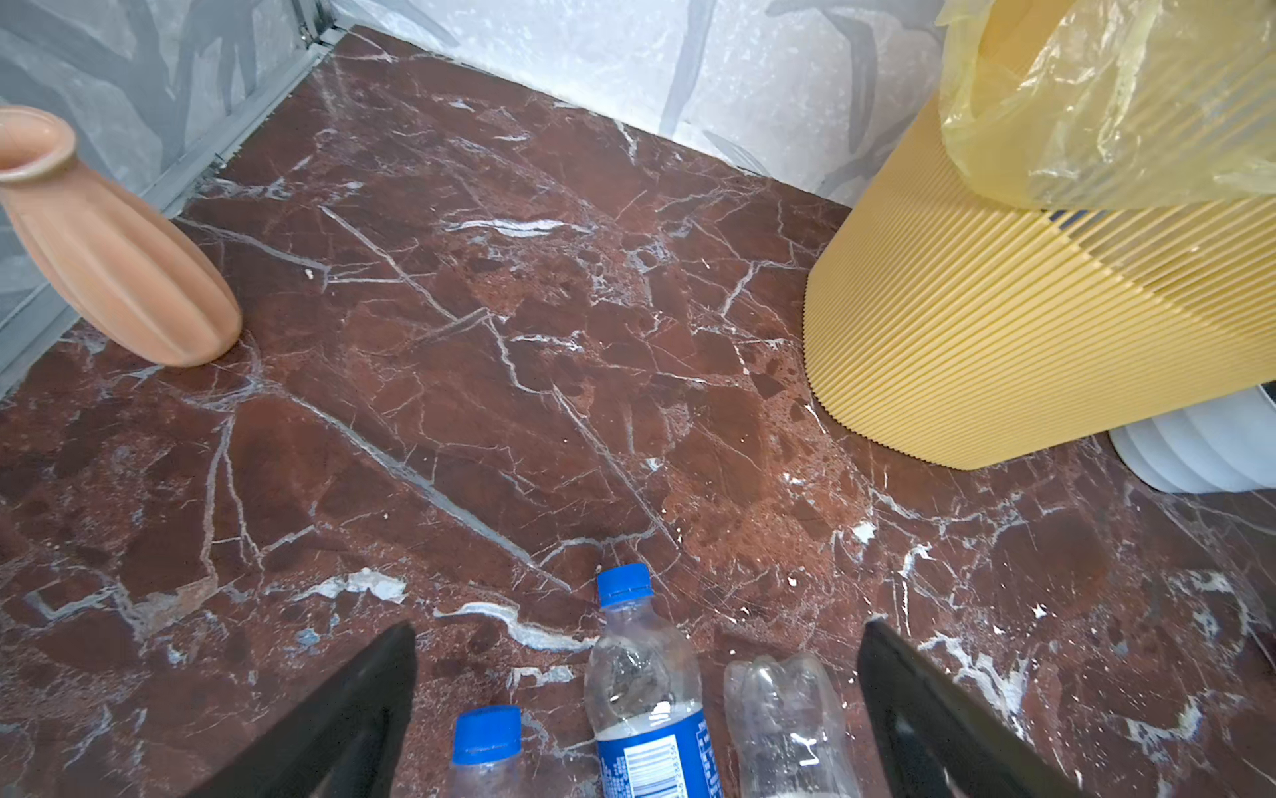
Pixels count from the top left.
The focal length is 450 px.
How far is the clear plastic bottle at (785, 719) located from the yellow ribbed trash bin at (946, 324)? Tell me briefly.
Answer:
Estimated: 23.0 cm.
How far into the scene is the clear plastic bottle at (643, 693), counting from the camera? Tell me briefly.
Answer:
The depth is 21.4 cm.
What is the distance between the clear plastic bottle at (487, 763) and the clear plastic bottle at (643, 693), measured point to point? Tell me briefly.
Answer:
The distance is about 7.3 cm.
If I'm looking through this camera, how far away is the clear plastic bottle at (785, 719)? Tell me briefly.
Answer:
Its depth is about 22.9 cm.
